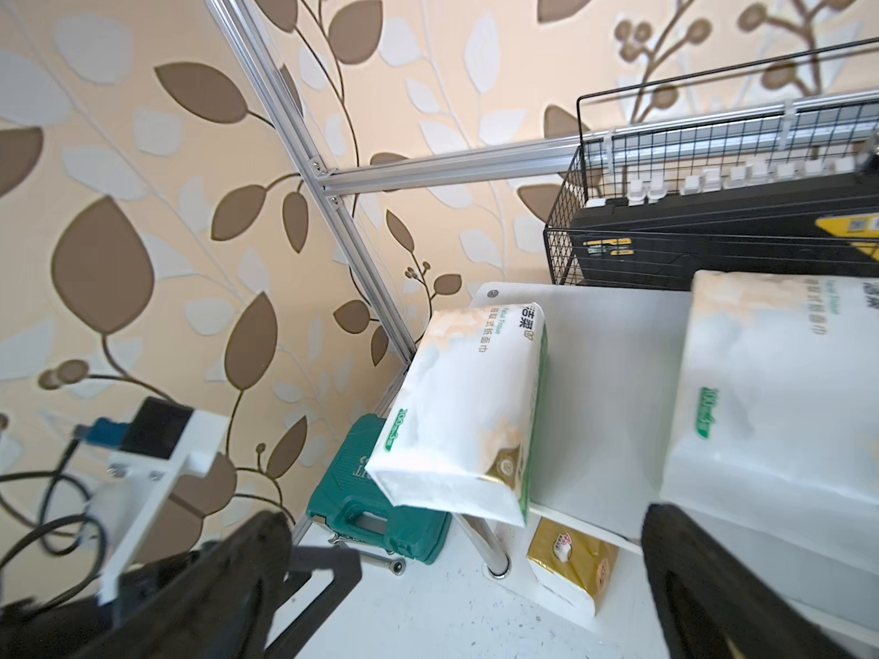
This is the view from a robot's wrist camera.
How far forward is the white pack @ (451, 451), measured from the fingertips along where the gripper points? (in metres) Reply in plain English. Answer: The white pack @ (451, 451) lies ahead of the gripper tips, along the gripper axis, by 0.086 meters.
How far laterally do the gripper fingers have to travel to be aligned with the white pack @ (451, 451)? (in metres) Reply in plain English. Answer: The TCP must translate sideways to align with the white pack @ (451, 451), by 0.003 meters to the left.
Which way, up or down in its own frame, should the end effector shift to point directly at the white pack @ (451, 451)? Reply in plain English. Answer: For pointing at the white pack @ (451, 451), the required vertical shift in the tool frame is down.
